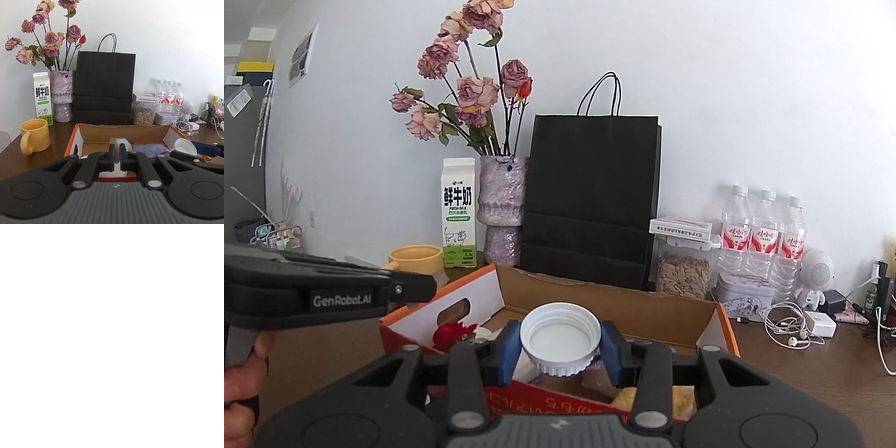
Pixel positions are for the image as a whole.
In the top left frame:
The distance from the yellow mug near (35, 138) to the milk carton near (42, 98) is 21.6 cm.
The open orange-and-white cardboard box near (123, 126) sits 40.9 cm from the camera.
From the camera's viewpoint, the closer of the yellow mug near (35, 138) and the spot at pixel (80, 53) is the yellow mug near (35, 138).
